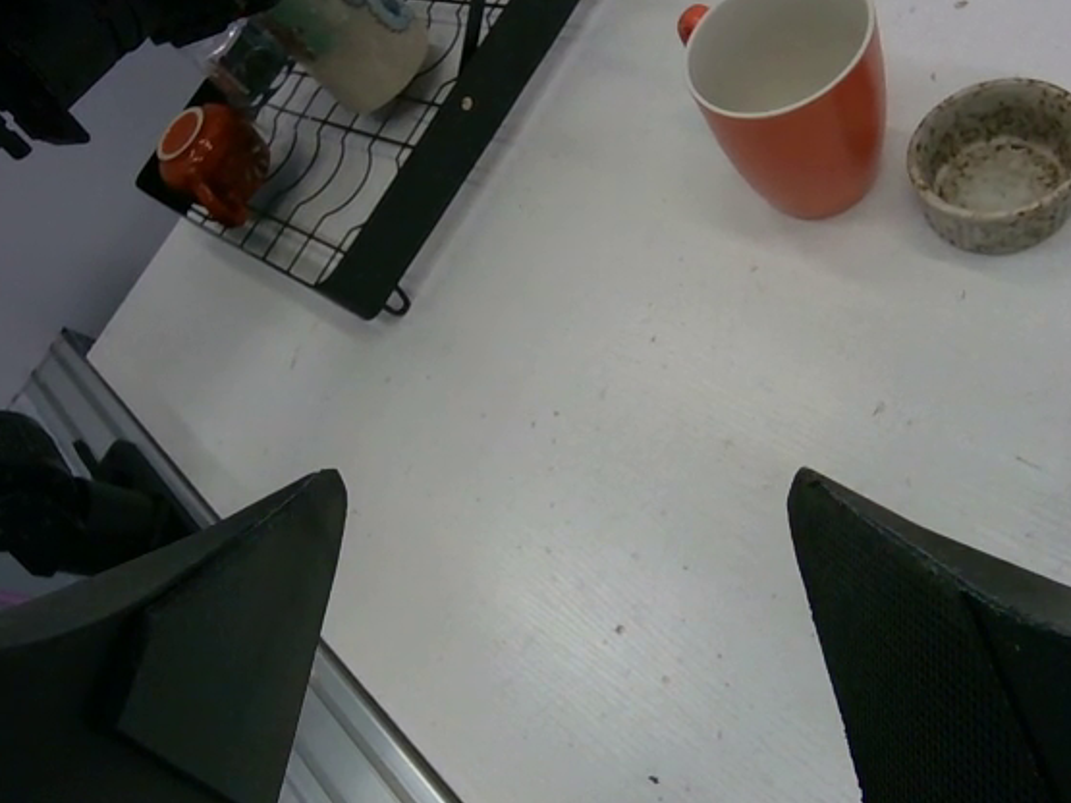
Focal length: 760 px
<question>For horizontal centring in the photo, must the glossy orange-red cup at (788, 58) travel left or right? Answer in JSON.</question>
<answer>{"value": "left"}</answer>
<question>which way does the glossy orange-red cup at (788, 58) need to move to get to the mug at (213, 155)? left or right? Answer in JSON.</question>
<answer>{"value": "left"}</answer>
<question>Depth relative to the camera, the mug at (213, 155) vs the glossy orange-red cup at (788, 58): closer or farther? Answer in JSON.</question>
<answer>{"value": "farther"}</answer>
<question>Is the mug at (213, 155) slimmer than 15 cm? Answer in JSON.</question>
<answer>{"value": true}</answer>
